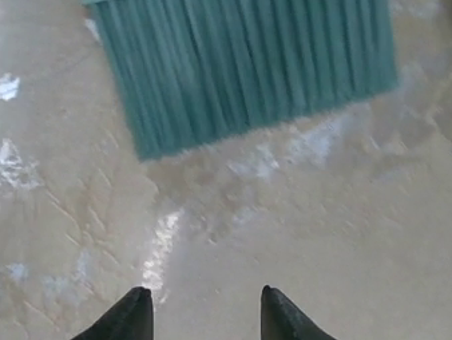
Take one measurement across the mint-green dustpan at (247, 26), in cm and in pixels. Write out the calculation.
Physical span ~ 12.0 cm
Opposite edges: (99, 33), (390, 21)
Apparent span = sqrt((390 - 99)**2 + (33 - 21)**2) = 291 px
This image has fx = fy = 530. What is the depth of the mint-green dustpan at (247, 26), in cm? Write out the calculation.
Depth = focal length * physical span / apparent span = 530 * 12.0 / 291 = 21.9 cm
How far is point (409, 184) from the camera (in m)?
0.246
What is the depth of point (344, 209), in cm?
24.5
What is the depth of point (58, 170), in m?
0.218
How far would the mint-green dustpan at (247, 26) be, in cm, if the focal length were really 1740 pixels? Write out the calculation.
Depth = focal length * physical span / apparent span = 1740 * 12.0 / 291 = 71.8 cm
